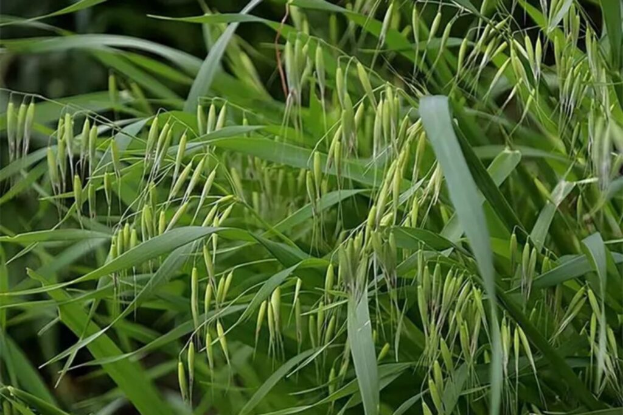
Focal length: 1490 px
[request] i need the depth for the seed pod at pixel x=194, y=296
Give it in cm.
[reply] I'd estimate 57.5 centimeters.
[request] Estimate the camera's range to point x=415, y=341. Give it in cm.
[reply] About 64.8 centimeters from the camera.
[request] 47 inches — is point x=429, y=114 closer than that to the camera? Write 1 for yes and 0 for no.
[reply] 1
